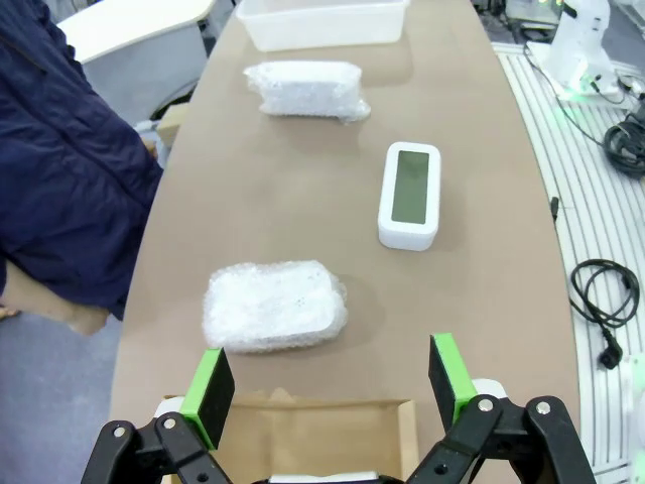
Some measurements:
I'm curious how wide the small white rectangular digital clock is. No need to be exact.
around 7 centimeters
